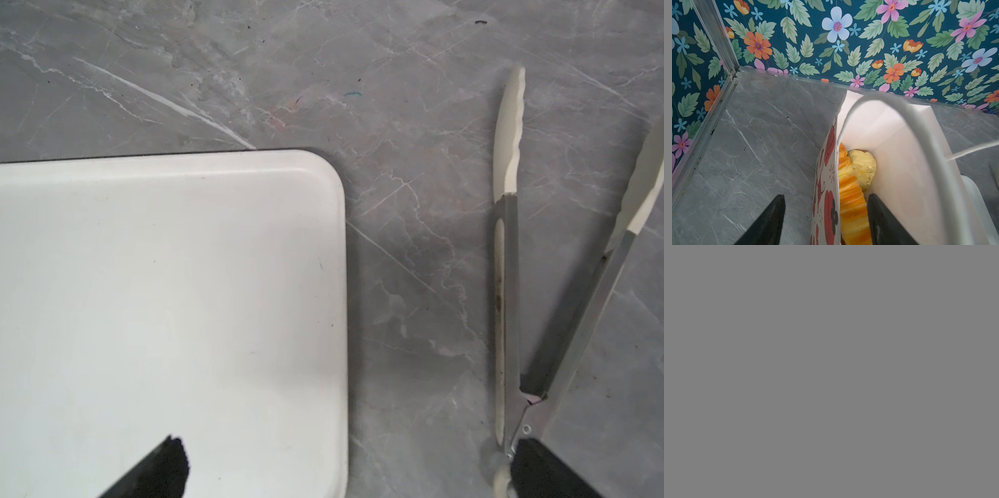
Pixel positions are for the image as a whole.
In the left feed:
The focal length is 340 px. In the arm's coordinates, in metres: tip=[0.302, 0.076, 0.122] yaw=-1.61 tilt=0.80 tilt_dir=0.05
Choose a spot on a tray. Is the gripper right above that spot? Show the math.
Tray: at (102, 180)
Where the gripper would land: (359, 419)
Error right in the picture ≈ -0.185 m
Error up in the picture ≈ 0.151 m
Picture right, in the arm's axes = (cos(yaw), sin(yaw)) = (cos(-1.61), sin(-1.61)) = (-0.039, -0.999)
Picture up, in the arm's axes = (-sin(yaw), cos(yaw)) = (0.999, -0.039)
Move = error right * picture right + error up * picture up = -0.185 * (-0.039, -0.999) + 0.151 * (0.999, -0.039) = (0.158, 0.179) m
New position = tip + move = (0.302, 0.076) + (0.158, 0.179) = (0.460, 0.255) m
Distance to move = sqrt(0.158^2 + 0.179^2) = 0.239 m
Lined up (within 0.02 m)? 0.239 >= 0.02, so no
